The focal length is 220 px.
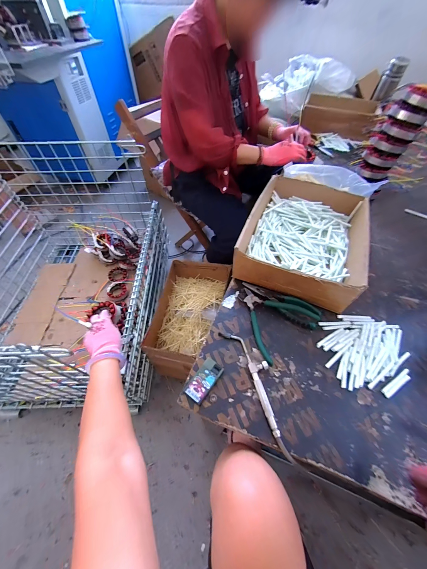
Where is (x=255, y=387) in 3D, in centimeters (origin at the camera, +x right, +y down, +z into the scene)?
(6.8, 16.7, 35.7)

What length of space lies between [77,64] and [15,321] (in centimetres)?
136.9

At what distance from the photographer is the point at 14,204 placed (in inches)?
36.50

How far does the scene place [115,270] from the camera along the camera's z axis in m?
1.023

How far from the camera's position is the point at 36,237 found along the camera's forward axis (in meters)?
1.040

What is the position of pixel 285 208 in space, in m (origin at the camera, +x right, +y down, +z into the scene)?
(0.194, -0.203, 0.589)

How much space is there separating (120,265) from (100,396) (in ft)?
2.556

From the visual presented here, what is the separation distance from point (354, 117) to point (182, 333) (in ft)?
3.522

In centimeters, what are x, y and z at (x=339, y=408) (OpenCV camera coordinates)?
(19.9, 19.5, 34.6)

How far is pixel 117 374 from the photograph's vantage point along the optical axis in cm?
40.6

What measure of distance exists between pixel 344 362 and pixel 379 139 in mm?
600

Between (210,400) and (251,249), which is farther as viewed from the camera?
(251,249)

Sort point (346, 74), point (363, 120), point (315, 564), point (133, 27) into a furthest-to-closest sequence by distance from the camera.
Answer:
1. point (133, 27)
2. point (346, 74)
3. point (363, 120)
4. point (315, 564)

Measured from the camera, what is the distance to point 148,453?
0.750 m

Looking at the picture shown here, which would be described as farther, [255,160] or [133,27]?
[133,27]

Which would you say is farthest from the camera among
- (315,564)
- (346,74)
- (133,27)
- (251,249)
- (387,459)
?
(133,27)

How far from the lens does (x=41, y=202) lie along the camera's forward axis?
39.91 inches

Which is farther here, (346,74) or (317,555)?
(346,74)

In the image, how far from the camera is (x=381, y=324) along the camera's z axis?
418 millimetres

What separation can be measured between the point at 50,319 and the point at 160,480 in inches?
29.03

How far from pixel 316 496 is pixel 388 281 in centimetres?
70.6

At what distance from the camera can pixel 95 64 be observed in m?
1.281

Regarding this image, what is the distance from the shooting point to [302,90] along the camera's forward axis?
1.045m
